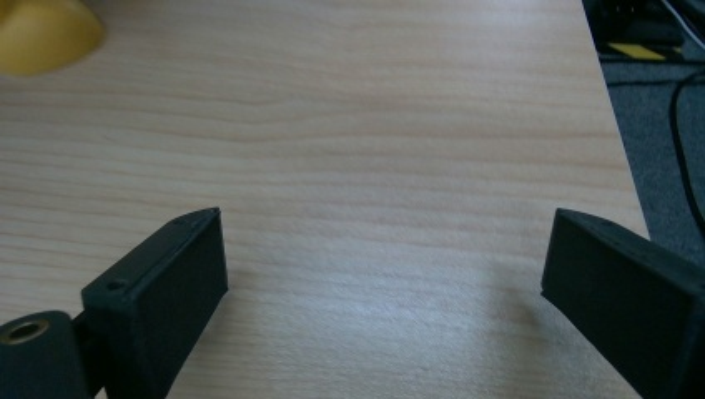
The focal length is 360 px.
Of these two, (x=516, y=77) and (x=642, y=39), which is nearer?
(x=516, y=77)

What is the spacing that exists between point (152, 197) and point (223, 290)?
57 mm

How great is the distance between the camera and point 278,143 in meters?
0.136

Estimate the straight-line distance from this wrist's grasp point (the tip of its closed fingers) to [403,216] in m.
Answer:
0.013

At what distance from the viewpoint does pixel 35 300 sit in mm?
111

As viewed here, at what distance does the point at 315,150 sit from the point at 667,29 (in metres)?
1.327

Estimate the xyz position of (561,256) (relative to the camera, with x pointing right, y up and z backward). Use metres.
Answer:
(0.049, -0.013, -0.083)

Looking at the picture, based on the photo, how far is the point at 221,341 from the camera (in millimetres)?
104

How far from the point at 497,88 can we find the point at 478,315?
0.092m

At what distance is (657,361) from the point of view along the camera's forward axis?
0.062 metres

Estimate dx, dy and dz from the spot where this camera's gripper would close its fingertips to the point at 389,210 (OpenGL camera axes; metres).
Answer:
(0.004, 0.003, -0.011)

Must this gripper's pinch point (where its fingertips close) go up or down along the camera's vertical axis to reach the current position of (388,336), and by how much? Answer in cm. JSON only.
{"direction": "down", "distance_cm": 3.3}

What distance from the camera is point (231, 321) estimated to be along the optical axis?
107 millimetres

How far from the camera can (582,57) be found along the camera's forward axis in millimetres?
155

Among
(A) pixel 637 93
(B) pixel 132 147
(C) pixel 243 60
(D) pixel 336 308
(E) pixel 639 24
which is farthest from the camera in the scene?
(E) pixel 639 24

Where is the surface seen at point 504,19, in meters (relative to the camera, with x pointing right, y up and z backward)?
(0.072, 0.085, -0.168)

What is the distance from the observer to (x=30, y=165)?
0.134 metres

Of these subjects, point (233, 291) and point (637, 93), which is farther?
point (637, 93)

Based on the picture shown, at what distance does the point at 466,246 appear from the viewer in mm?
117

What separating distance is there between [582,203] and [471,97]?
0.189 ft

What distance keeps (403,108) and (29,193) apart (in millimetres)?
140

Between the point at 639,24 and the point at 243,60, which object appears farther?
the point at 639,24

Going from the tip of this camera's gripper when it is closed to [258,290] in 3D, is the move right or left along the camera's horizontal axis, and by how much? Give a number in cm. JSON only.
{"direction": "left", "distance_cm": 3.7}

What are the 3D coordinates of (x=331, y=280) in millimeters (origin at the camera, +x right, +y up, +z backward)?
(-6, -25, -113)

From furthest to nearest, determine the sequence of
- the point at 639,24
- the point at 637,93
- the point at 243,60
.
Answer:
the point at 639,24, the point at 637,93, the point at 243,60

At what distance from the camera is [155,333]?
0.061m
